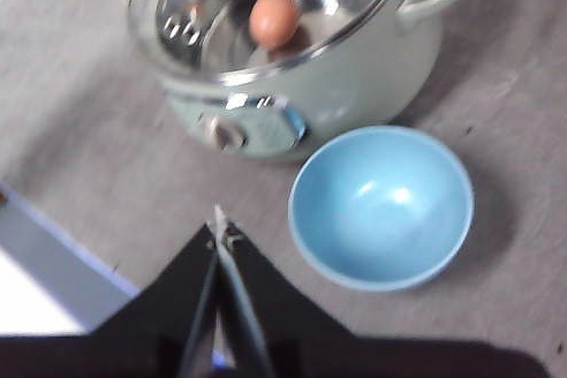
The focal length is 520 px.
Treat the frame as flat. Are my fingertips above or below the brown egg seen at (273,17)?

below

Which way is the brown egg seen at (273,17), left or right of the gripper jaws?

right

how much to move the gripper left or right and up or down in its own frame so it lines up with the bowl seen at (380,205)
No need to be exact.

12 cm right; 12 cm down

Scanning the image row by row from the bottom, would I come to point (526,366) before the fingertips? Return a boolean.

true

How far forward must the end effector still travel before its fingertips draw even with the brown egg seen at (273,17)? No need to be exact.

34 cm

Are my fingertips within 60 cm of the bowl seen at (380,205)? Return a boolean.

true

